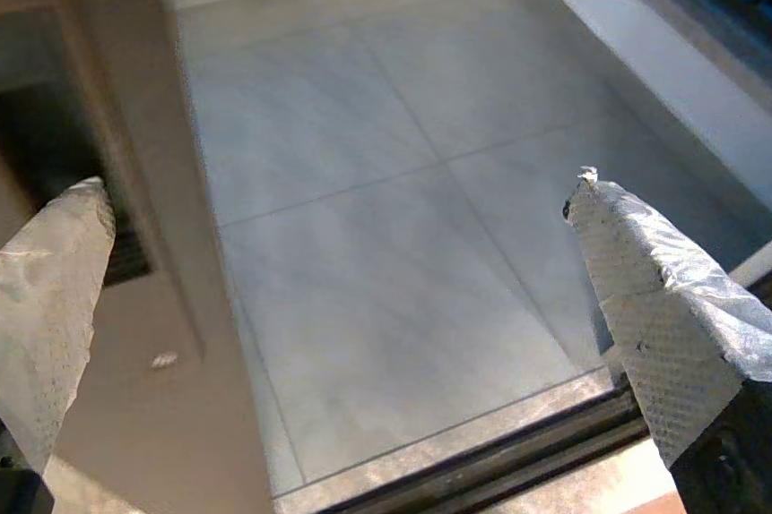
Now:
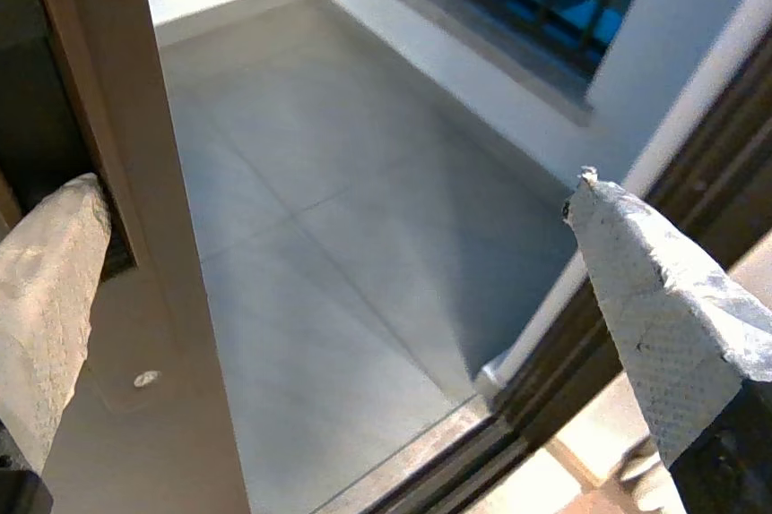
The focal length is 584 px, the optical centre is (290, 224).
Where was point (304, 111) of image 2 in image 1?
[467, 61]
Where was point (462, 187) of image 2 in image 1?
[620, 163]
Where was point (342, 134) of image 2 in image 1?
[503, 90]
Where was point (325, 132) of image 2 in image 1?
[486, 85]
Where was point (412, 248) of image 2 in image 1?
[558, 214]
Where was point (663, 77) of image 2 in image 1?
out of view
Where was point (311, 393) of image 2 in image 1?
[439, 331]
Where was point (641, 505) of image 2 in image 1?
hidden
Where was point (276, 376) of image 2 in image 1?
[407, 309]
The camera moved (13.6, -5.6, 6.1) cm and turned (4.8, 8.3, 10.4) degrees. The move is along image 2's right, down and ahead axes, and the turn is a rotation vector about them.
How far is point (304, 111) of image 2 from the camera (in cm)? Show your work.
In image 1: (467, 61)
Lens distortion: small
Without the rotation = (467, 61) rotated by (-4.8, -8.3, -10.4) degrees = (350, 96)
Disparity in x = 350 - 304 = 46 px
Pixels from centre = 350 - 290 = 60 px
Depth = (focal length × move right - pixels from centre × move ahead) / disparity = (584 × 13.6 - 60 × 6.1) / 46 = (7942.4 - 366) / 46 = 7576.4 / 46 = 164.7 cm
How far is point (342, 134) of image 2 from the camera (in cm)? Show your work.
In image 1: (503, 90)
Lens distortion: small
Without the rotation = (503, 90) rotated by (-4.8, -8.3, -10.4) degrees = (388, 118)
Disparity in x = 388 - 342 = 46 px
Pixels from centre = 388 - 290 = 98 px
Depth = (focal length × move right - pixels from centre × move ahead) / disparity = (584 × 13.6 - 98 × 6.1) / 46 = (7942.4 - 597.8) / 46 = 7344.6 / 46 = 159.7 cm
